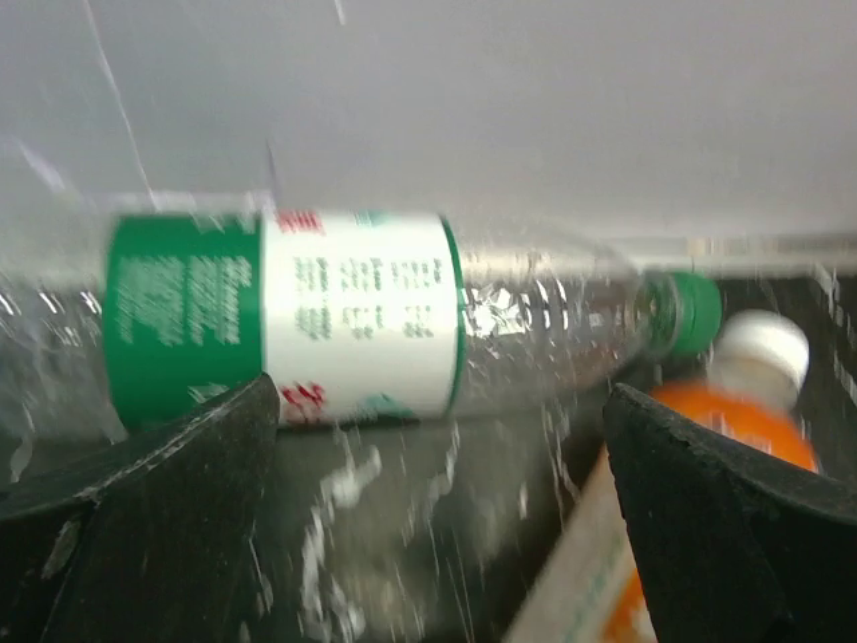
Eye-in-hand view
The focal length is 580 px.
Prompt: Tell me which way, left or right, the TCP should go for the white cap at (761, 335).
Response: Right.

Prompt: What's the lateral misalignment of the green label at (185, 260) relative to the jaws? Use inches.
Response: 2.5 in left.

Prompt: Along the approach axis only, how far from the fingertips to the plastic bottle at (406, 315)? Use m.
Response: 0.021 m.

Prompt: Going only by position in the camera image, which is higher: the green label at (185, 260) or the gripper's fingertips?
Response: The green label at (185, 260).

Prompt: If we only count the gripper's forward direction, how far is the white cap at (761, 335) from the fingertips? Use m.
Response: 0.049 m.

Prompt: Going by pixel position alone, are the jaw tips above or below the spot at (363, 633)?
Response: Above.

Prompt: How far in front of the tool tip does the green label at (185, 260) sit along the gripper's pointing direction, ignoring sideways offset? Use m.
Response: 0.022 m.

